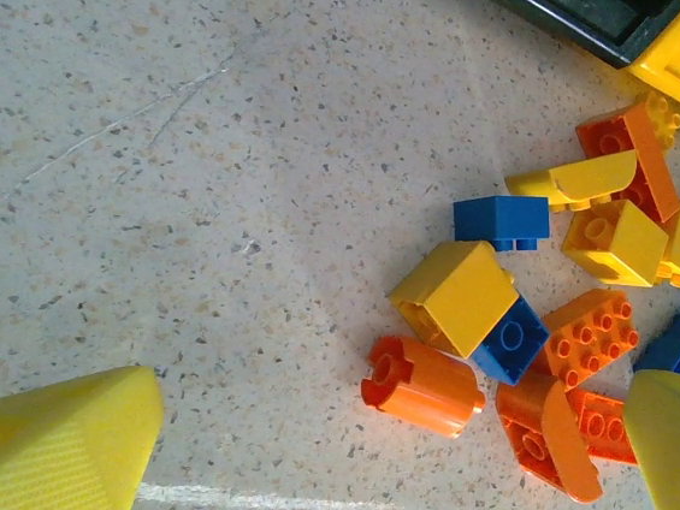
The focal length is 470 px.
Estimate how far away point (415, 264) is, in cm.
21.8
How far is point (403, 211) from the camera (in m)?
0.217
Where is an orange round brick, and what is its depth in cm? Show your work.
Position in the image: (424, 384)
Edges: (410, 422), (439, 351)
Size in the image = sqrt((439 - 410)^2 + (422 - 351)^2) = 77 px
Physical size: about 3.0 cm
Depth = focal length * physical size / size in the image = 470 * 3.0 / 77 = 18.3 cm
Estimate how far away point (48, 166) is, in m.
0.157
